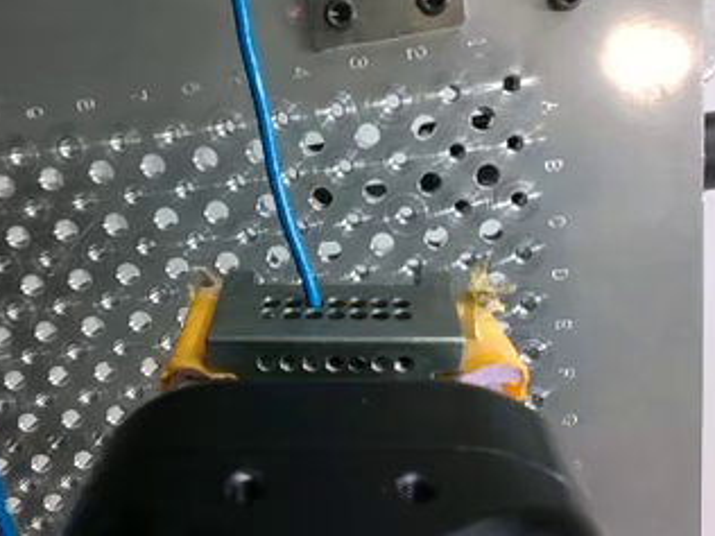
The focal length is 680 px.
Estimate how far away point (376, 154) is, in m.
0.242
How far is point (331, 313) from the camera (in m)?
0.119
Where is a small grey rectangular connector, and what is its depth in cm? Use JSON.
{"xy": [383, 331], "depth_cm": 11.5}
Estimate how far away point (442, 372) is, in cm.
11.4
